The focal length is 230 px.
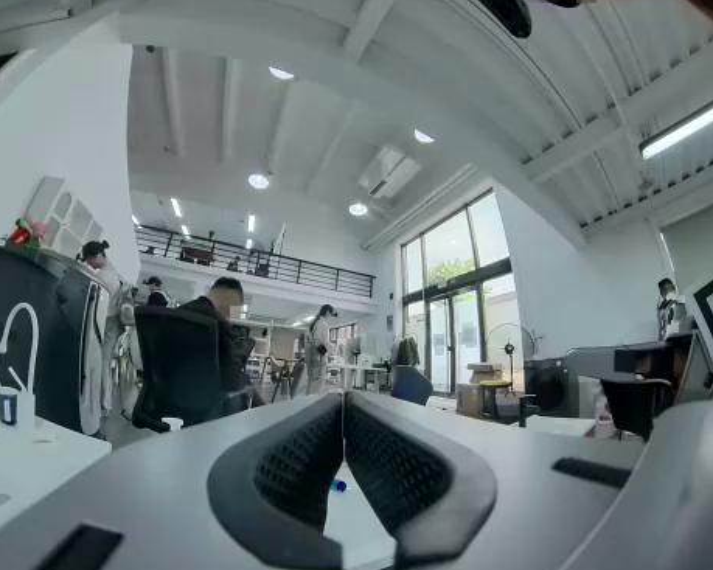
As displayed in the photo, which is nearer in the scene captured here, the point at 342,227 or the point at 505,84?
the point at 505,84

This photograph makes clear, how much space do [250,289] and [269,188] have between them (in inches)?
128.22

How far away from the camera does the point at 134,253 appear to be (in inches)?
123.96

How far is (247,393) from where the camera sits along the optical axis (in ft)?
4.088

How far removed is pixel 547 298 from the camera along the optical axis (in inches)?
131.09

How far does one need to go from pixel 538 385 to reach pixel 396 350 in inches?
142.02

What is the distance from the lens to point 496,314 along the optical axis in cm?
452.0

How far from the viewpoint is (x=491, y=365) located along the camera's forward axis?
393.3 cm

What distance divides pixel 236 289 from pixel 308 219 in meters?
6.677

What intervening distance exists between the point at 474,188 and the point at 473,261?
1814 millimetres

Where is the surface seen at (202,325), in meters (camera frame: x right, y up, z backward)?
(-0.666, -0.179, -0.898)

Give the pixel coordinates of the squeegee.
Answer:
(337,486)

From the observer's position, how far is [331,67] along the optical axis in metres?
1.123

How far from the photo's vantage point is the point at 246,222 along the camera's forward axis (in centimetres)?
693.4

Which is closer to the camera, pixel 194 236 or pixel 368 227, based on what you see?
pixel 194 236

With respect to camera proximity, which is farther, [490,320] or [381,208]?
[381,208]

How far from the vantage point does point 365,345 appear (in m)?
7.593

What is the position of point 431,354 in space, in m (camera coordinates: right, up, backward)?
(1.950, -1.824, -5.895)
